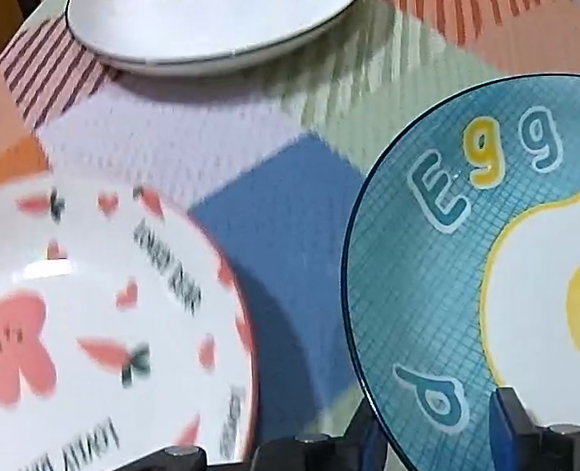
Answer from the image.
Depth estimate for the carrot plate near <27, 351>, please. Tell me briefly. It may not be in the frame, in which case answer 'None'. The camera is 23.6 cm from the carrot plate near <27, 351>.
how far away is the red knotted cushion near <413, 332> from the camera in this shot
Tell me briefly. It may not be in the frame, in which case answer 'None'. None
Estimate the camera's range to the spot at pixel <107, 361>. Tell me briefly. Somewhere near 23.1 cm.
